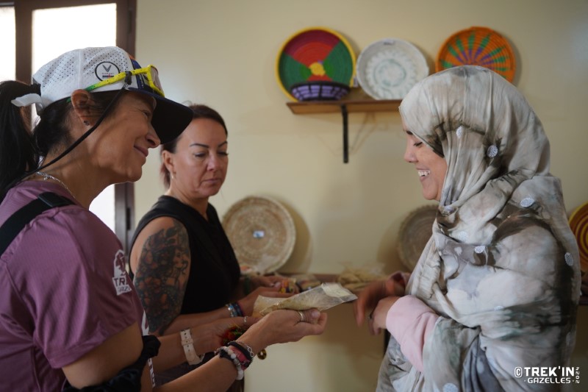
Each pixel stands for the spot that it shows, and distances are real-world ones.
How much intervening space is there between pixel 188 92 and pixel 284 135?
665 mm

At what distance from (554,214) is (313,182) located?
66.8 inches

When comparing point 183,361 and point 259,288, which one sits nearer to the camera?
point 183,361

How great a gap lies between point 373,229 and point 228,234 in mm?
851

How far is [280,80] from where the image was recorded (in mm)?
2592

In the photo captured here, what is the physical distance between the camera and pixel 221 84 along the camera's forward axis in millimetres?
2707

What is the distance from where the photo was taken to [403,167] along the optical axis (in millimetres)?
2568

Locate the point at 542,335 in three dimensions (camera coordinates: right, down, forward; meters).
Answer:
(0.54, 0.30, 0.96)

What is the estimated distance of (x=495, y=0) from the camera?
244cm

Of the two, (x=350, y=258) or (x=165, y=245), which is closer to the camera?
(x=165, y=245)

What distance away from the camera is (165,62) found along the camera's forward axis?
2746 mm

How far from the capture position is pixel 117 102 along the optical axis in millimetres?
956

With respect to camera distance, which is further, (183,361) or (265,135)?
(265,135)

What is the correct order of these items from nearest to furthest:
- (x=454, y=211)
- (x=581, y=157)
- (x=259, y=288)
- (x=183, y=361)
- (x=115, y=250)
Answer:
(x=115, y=250) < (x=454, y=211) < (x=183, y=361) < (x=259, y=288) < (x=581, y=157)

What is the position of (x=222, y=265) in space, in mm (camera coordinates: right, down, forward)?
(-274, 264, 1692)

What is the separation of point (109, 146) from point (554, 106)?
7.82 ft

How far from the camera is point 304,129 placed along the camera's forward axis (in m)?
2.64

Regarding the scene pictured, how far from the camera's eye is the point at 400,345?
114 cm

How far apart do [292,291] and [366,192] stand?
86 cm

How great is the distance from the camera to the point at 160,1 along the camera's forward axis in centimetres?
274

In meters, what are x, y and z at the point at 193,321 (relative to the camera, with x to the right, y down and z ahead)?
(-0.33, 0.41, 1.47)

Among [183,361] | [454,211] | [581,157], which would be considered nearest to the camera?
[454,211]

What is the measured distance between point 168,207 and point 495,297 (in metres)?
1.09
